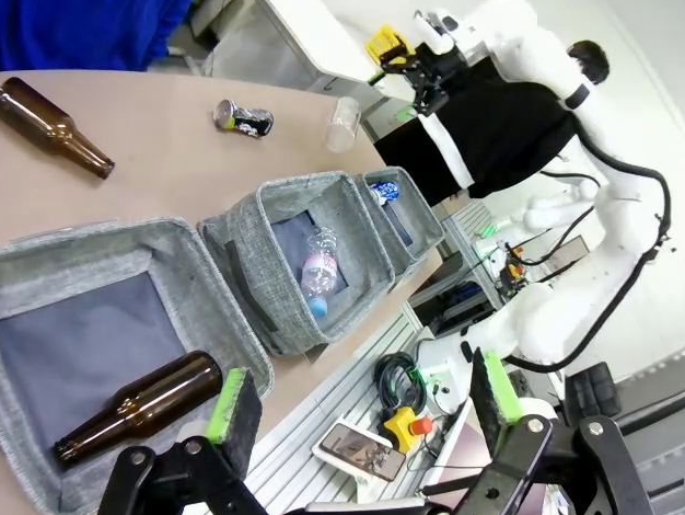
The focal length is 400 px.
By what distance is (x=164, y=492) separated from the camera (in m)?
0.087

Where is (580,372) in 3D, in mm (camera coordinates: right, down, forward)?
(2032, 968, 2868)

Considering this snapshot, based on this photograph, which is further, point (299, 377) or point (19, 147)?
point (299, 377)

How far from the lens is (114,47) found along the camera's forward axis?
51.1 centimetres

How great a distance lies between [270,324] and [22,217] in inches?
13.13

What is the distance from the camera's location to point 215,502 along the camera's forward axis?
0.080 metres

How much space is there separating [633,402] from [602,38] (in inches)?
121.72

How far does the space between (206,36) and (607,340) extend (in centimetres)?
409.3

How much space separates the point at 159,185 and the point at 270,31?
6.090 ft

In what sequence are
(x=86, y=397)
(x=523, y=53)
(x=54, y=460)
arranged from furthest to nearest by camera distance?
1. (x=523, y=53)
2. (x=86, y=397)
3. (x=54, y=460)

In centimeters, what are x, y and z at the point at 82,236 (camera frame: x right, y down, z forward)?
(-24.4, -2.1, 31.7)

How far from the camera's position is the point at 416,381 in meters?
0.938

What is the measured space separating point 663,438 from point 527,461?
3330 millimetres

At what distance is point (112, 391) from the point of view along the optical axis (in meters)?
0.344

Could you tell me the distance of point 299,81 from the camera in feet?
6.928

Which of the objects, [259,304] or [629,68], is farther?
[629,68]

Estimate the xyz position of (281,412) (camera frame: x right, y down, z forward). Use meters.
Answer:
(-0.080, 0.203, 0.492)

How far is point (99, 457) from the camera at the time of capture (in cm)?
29.3

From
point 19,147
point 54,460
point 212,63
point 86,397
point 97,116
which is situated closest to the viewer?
point 54,460

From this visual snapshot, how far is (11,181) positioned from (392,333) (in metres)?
0.896

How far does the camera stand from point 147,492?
84 mm

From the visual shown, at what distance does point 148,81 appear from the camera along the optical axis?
577 mm

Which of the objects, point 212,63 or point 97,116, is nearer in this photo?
point 97,116
